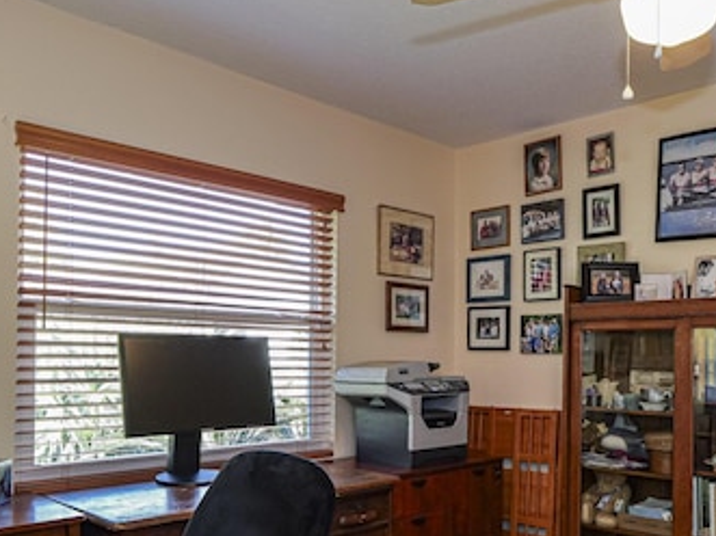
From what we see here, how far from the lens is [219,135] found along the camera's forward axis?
127 inches

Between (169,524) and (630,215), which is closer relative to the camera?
(169,524)

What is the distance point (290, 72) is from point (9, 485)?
1.99 m

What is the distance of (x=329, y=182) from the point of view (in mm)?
3570

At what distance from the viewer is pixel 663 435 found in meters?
2.72

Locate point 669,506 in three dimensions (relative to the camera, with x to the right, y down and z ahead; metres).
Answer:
(1.36, 1.05, 2.66)

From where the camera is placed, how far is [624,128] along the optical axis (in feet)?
11.0

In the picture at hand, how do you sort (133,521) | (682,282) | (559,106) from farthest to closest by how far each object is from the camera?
(559,106), (682,282), (133,521)

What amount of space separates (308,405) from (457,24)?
6.19 ft

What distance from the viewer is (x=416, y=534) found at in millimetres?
2947

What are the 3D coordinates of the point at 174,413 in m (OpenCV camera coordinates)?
(-0.68, 0.57, 2.68)

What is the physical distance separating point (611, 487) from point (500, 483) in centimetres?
65

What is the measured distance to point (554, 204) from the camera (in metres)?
3.62

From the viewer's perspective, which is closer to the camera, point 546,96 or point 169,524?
point 169,524

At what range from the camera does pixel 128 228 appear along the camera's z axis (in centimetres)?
299

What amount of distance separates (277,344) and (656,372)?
1789 millimetres

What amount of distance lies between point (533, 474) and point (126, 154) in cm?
243

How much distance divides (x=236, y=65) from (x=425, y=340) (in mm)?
1710

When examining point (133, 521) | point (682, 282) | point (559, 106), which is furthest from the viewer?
point (559, 106)

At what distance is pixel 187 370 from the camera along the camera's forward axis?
9.04 feet

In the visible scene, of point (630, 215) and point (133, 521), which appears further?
point (630, 215)

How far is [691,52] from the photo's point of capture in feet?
8.16

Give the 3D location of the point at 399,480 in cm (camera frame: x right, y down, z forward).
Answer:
(18, 94, 289)
